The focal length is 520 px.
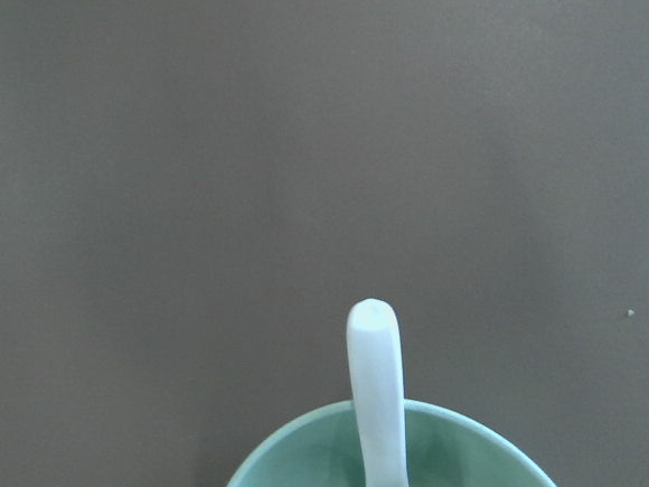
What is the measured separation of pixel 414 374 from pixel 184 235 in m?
0.132

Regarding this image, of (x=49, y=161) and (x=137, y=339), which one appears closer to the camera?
(x=137, y=339)

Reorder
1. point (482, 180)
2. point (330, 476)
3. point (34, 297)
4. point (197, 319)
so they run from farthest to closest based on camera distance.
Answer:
point (34, 297)
point (197, 319)
point (482, 180)
point (330, 476)

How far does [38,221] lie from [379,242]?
19.0cm

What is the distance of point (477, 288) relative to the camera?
0.756ft

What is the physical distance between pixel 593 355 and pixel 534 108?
11.1 cm

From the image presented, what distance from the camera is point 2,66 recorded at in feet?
1.003

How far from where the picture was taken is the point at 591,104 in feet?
0.756

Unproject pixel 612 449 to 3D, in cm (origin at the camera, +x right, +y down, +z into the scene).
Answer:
(11.6, 8.3, 21.1)

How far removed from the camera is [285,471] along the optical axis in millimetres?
203

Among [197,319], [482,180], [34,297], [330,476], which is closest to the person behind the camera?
[330,476]

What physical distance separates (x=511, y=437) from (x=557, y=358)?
0.038 meters

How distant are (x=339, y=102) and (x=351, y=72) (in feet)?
0.054

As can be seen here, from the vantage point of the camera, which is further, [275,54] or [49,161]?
[49,161]

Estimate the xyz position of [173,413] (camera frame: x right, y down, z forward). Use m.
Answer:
(-0.074, 0.083, 0.252)

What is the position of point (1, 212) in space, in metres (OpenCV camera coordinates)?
(-0.184, -0.018, 0.291)

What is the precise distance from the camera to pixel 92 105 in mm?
287

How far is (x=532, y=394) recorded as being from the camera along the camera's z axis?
22.0cm

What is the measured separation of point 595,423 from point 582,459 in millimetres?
16

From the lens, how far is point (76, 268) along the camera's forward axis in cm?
27.6

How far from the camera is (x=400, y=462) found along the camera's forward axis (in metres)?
0.211

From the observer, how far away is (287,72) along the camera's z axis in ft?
0.868
